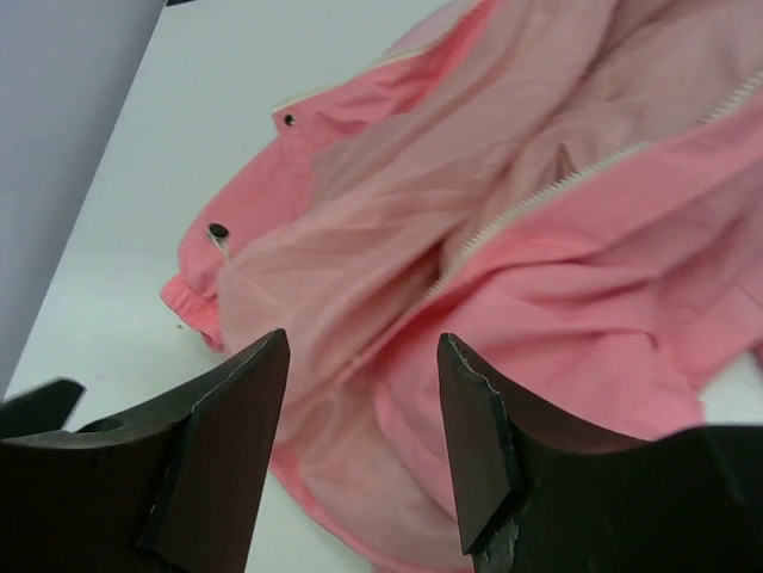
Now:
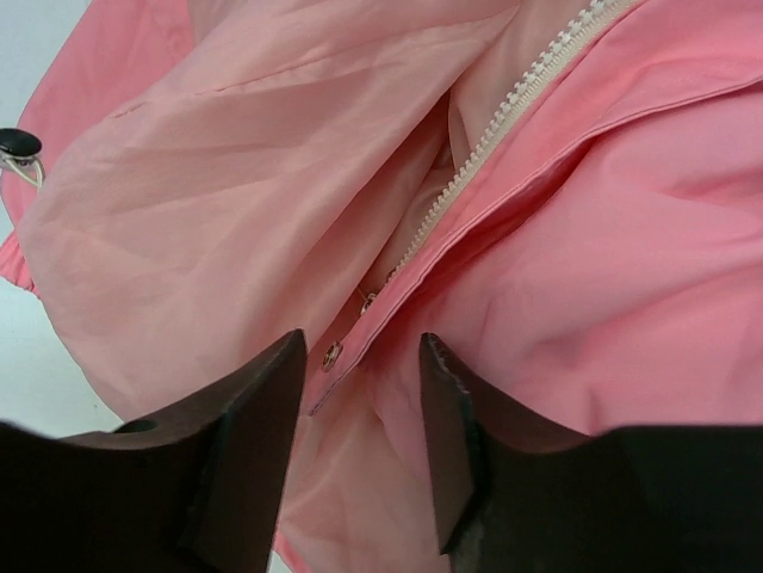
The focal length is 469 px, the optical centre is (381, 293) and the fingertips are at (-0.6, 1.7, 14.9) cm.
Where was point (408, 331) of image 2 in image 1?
[398, 357]
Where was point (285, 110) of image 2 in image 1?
[358, 239]
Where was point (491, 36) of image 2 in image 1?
[463, 218]
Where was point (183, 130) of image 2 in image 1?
[310, 240]
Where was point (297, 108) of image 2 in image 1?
[364, 238]
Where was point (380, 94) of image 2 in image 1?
[405, 238]
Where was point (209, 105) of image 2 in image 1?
[325, 232]
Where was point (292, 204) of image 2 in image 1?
[352, 283]
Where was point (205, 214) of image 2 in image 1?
[308, 280]
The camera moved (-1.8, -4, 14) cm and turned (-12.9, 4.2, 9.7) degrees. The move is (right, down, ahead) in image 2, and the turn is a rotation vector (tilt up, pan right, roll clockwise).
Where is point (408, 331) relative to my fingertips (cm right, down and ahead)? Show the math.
Same point in image 1: (398, 357)
Lens distortion: small
Corrected for the turn = (398, 357) rotated by (12.9, -4.2, -9.7) degrees = (365, 251)
Disparity in y = 251 - 331 = -80 px
Pixels from centre = 251 - 293 = -42 px
Depth = (focal length × move down - pixels from centre × move ahead) / disparity = (469 × (-4) - (-42) × 14) / (-80) = (-1876 - (-588)) / (-80) = -1288 / (-80) = 16.1 cm
Right of the camera = (x - centre x) × depth / focal length = (408 - 381) × 16.1 / 469 = 0.9 cm
Down from the camera = (y - centre y) × depth / focal length = (331 - 293) × 16.1 / 469 = 1.3 cm
From the fingertips = (right, down, depth) - fingertips = (0.9, 1.3, 16.1) - (-0.6, 1.7, 14.9) = (1.5, -0.4, 1.2) cm
Between the fingers? maybe
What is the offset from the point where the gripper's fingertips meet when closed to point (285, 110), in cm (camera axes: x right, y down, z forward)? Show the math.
Same point in image 1: (358, 239)
Lens distortion: small
Corrected for the turn = (358, 239) rotated by (12.9, -4.2, -9.7) degrees = (303, 135)
Disparity in y = 135 - 110 = 25 px
Pixels from centre = 135 - 293 = -158 px
Depth = (focal length × move down - pixels from centre × move ahead) / disparity = (469 × (-4) - (-158) × 14) / 25 = (-1876 - (-2212)) / 25 = 336 / 25 = 13.4 cm
Right of the camera = (x - centre x) × depth / focal length = (285 - 381) × 13.4 / 469 = -2.7 cm
Down from the camera = (y - centre y) × depth / focal length = (110 - 293) × 13.4 / 469 = -5.2 cm
From the fingertips = (right, down, depth) - fingertips = (-2.7, -5.2, 13.4) - (-0.6, 1.7, 14.9) = (-2.1, -6.9, -1.5) cm
Between the fingers? no
